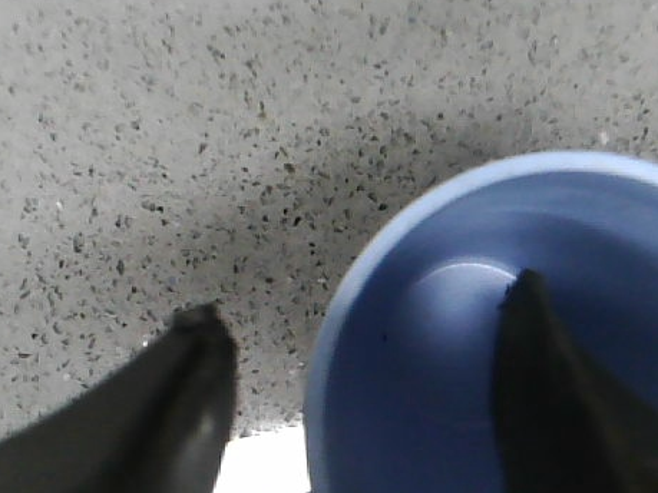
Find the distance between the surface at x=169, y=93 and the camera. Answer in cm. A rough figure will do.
21
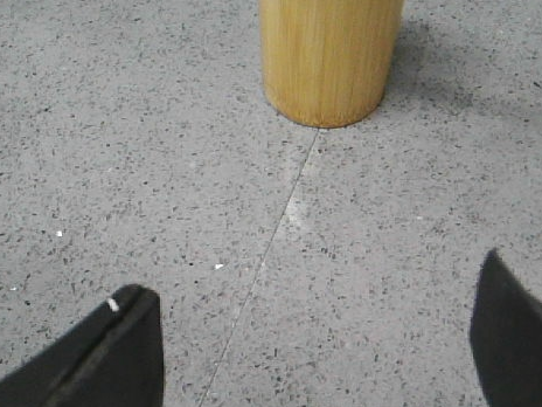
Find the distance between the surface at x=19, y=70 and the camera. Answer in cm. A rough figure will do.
38
